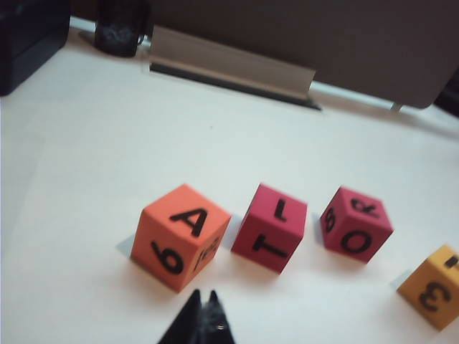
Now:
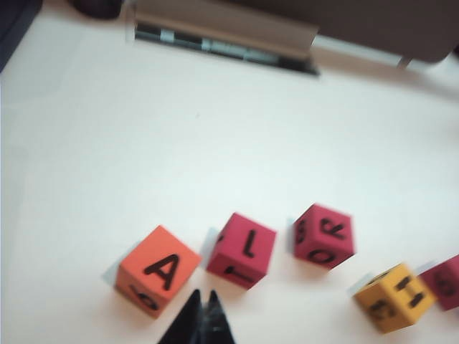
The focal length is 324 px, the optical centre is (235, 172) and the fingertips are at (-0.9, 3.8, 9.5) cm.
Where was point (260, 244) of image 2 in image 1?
[292, 212]
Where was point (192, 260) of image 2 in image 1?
[221, 215]
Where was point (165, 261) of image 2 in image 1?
[193, 212]
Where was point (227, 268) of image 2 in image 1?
[257, 239]
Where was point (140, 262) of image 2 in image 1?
[165, 210]
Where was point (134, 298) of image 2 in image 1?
[154, 264]
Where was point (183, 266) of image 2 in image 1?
[212, 219]
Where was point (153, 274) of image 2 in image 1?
[180, 222]
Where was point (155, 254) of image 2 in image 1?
[181, 206]
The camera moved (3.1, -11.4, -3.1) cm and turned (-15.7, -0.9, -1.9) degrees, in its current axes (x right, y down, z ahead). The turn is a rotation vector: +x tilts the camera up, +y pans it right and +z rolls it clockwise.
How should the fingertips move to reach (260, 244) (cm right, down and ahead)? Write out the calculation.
Match in image 1: (292, 212)
Lens distortion: small
Without the rotation = (292, 212) rotated by (15.7, 0.9, 1.9) degrees = (298, 125)
Disparity in y = 125 - 244 = -119 px
Pixels from centre = 125 - 172 = -47 px
Depth = (focal length * move down - pixels from centre * move ahead) / disparity = (324 * (-11.4) - (-47) * (-3.1)) / (-119) = (-3693.6 - 145.7) / (-119) = -3839.3 / (-119) = 32.3 cm
Right of the camera = (x - centre x) * depth / focal length = (260 - 235) * 32.3 / 324 = 2.5 cm
Down from the camera = (y - centre y) * depth / focal length = (244 - 172) * 32.3 / 324 = 7.2 cm
Offset = (right, down, depth) - fingertips = (2.5, 7.2, 32.3) - (-0.9, 3.8, 9.5) = (3.4, 3.4, 22.8) cm
If I closed now, would that point be between the fingertips? no
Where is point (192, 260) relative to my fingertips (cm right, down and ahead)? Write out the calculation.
Match in image 1: (221, 215)
Lens distortion: small
Without the rotation = (221, 215) rotated by (15.7, 0.9, 1.9) degrees = (226, 125)
Disparity in y = 125 - 260 = -135 px
Pixels from centre = 125 - 172 = -47 px
Depth = (focal length * move down - pixels from centre * move ahead) / disparity = (324 * (-11.4) - (-47) * (-3.1)) / (-135) = (-3693.6 - 145.7) / (-135) = -3839.3 / (-135) = 28.4 cm
Right of the camera = (x - centre x) * depth / focal length = (192 - 235) * 28.4 / 324 = -3.8 cm
Down from the camera = (y - centre y) * depth / focal length = (260 - 172) * 28.4 / 324 = 7.7 cm
Offset = (right, down, depth) - fingertips = (-3.8, 7.7, 28.4) - (-0.9, 3.8, 9.5) = (-2.9, 3.9, 18.9) cm
If I closed now, would that point be between the fingertips? no
